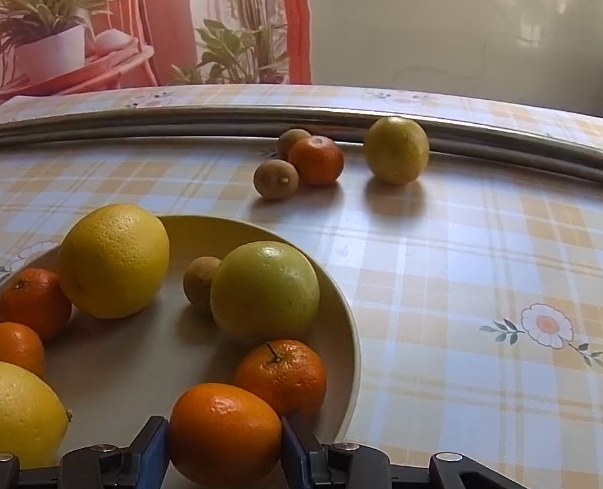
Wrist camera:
Q1. What is the depth value of the small brown fruit near 201,283? No need to be exact.
A1. I'd say 22 centimetres.

Q2. What is the depth value of the yellow-green citrus near 396,150? No need to be exact.
A2. I'd say 30 centimetres.

Q3. What is the depth value of the checked tablecloth near 532,267? No need to be exact.
A3. I'd say 25 centimetres.

Q4. What is the depth value of the cream plate near 345,343? No need to be exact.
A4. I'd say 18 centimetres.

Q5. What is the depth value of pixel 66,151? No need to be exact.
A5. I'd say 41 centimetres.

Q6. What is the depth value of the tangerine near 317,161? No need to be exact.
A6. I'd say 31 centimetres.

Q7. I need to know which of the orange near 225,434 and the big yellow citrus near 114,261 is farther from the camera.
A7. The big yellow citrus, I'd say.

